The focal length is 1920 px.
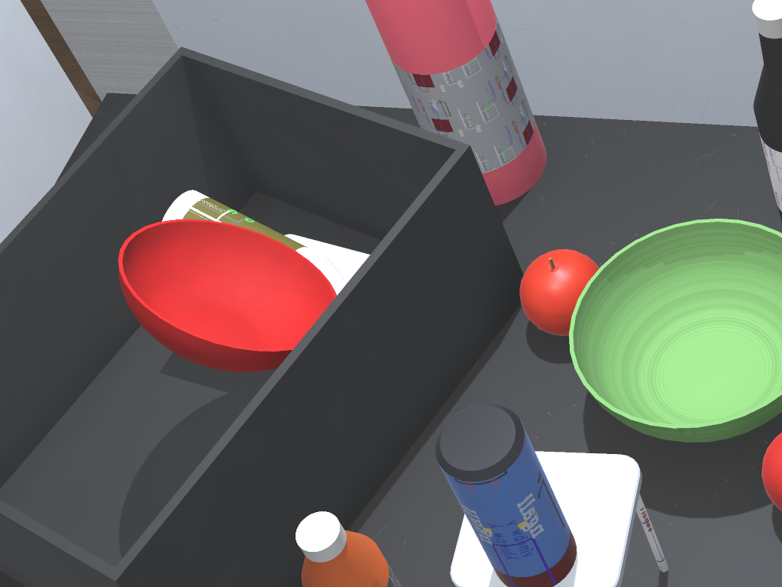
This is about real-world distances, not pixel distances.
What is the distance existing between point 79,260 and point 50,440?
151mm

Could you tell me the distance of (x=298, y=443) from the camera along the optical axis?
4.369 feet

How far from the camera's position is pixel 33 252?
4.879 feet

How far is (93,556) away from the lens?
124.8cm

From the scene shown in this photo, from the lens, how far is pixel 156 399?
1548 millimetres

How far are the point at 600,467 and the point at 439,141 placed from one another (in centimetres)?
29.2

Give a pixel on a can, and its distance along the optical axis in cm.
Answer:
(506, 496), 109.9 cm

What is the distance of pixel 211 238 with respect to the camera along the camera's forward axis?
1.435 metres

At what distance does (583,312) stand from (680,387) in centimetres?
8.9

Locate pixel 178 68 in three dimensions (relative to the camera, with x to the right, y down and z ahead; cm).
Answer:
(-17.1, -18.1, 154.5)

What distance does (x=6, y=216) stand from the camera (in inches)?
70.06

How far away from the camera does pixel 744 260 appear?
140.5cm

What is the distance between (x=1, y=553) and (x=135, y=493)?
119 mm

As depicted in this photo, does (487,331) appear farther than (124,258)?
Yes

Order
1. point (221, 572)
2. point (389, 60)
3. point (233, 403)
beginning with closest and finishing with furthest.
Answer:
point (221, 572) < point (233, 403) < point (389, 60)

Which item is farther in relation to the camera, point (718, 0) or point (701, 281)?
point (718, 0)

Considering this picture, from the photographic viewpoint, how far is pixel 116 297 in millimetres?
1574

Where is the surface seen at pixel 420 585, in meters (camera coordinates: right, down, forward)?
(0.021, 0.207, 1.361)
